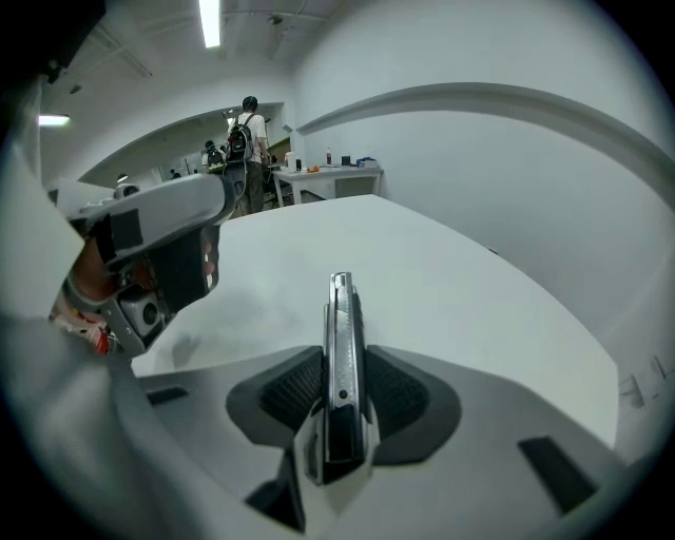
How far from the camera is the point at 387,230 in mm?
348

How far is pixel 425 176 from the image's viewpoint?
122.4 cm

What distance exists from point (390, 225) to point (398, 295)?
22.2 centimetres

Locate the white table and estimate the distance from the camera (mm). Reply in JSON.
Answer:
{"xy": [465, 285], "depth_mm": 213}

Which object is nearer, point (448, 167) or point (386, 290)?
point (386, 290)

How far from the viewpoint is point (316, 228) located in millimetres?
351

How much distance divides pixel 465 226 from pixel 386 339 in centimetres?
140.4

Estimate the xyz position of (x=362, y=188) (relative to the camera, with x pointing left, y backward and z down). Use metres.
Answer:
(-0.288, -1.983, -1.060)

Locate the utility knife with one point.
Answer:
(341, 347)

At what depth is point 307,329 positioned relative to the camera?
168 mm

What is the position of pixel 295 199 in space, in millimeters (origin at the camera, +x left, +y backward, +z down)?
(401, -1337, -609)

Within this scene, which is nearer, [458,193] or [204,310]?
[204,310]

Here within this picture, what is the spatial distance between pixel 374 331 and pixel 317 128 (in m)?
3.406

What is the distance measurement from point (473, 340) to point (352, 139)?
2.429 meters

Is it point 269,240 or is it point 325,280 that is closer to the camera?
point 325,280

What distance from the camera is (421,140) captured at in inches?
43.07

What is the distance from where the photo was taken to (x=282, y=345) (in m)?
0.152

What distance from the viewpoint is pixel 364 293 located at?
207mm

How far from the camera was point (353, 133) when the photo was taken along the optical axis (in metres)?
1.722
